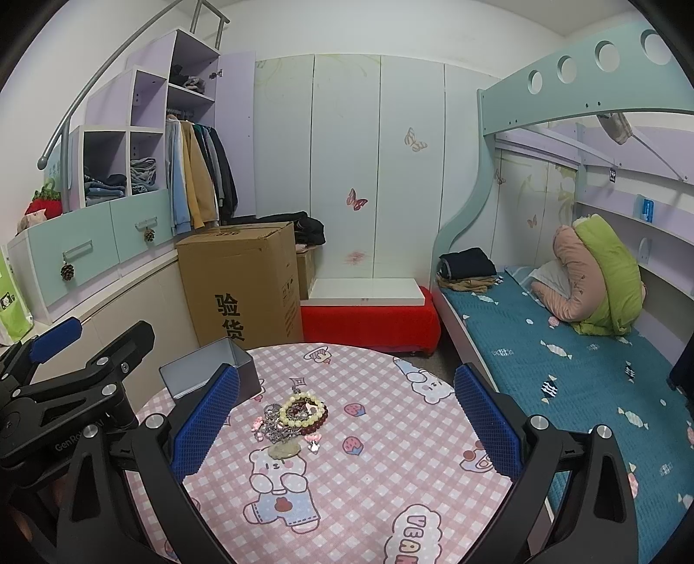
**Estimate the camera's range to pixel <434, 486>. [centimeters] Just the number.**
24.4

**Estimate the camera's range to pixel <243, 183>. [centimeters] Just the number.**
143.3

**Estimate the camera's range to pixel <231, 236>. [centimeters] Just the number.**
94.5

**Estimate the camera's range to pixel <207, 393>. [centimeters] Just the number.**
7.5

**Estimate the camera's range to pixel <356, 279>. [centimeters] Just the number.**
170.9

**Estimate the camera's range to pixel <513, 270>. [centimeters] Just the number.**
159.3

